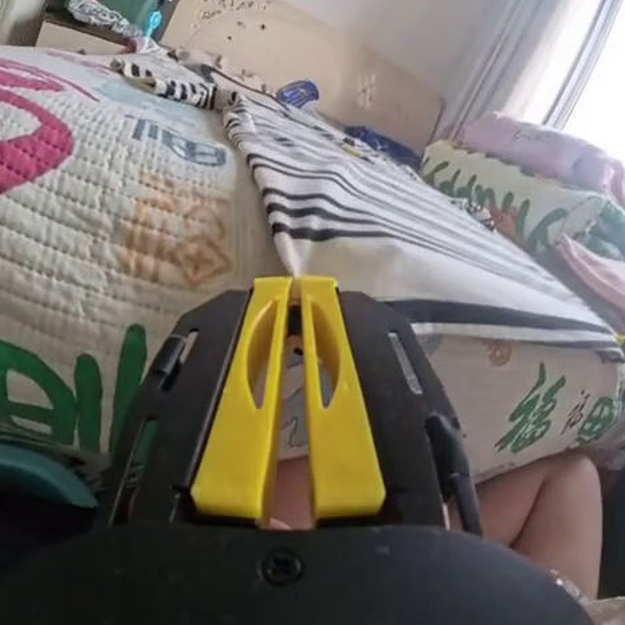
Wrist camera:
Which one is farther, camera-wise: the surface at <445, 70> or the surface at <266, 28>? The surface at <445, 70>.
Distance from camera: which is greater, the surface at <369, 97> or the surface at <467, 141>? The surface at <369, 97>.
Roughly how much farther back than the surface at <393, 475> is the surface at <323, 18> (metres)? Approx. 2.0 m.
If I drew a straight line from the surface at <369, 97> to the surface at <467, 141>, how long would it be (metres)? Approx. 1.1 m.
